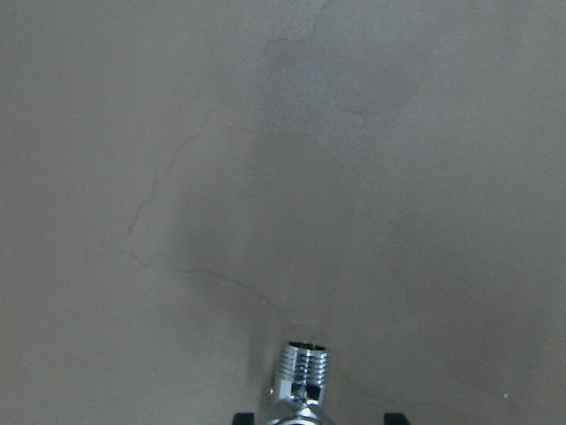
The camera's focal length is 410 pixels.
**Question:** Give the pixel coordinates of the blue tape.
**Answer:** I'd need a view that shows the blue tape, and this one doesn't.

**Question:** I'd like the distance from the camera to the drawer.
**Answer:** This photo doesn't show any drawer.

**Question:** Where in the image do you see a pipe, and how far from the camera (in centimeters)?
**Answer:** (301, 383), 15.6cm

